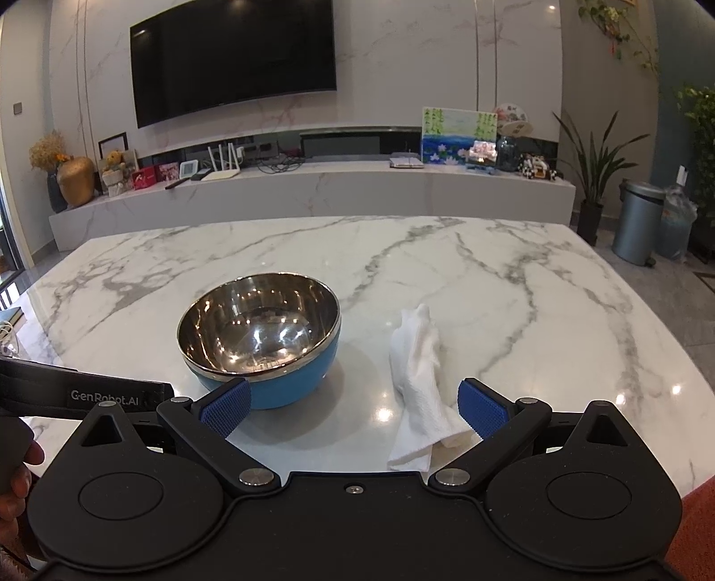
Seen from the camera, which is farther off, the table at (536, 290) or the marble wall at (446, 53)?

marble wall

Distance between the black television at (232, 60) and the bowl at (259, 339) please
Use centimeters. Just the number.

169

What's the distance to the bowl at (259, 339) from the camera position in centimeters? Just the number.

27

Is the black television at (232, 60) nearer than 200 cm to the camera or not?

Yes.

Estimate the true distance between the marble wall at (446, 53) and the bench at (514, 304). Use centimeters. Just the number.

154

Is the bench at (514, 304) less than 30 cm away from where the picture was taken?

No.

Looking at this photo, what's the depth of the crumpled white cloth at (420, 380) in centimeters? Just the number.

24

depth from camera for the surface at (203, 45)
Use centimeters. Just the number.

122

